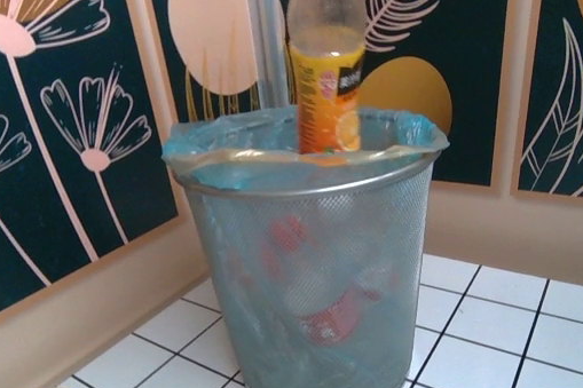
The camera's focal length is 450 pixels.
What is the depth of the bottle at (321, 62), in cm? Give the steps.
Real size ~ 5.4 cm
Endpoints: (292, 62), (361, 62)
Size in the image = 361 - 292 = 69 px
Distance from the camera = focal length * real size / size in the image = 450 * 5.4 / 69 = 35.2 cm
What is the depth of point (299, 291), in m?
0.413
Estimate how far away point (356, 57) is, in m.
0.353
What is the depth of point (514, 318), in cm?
61.0
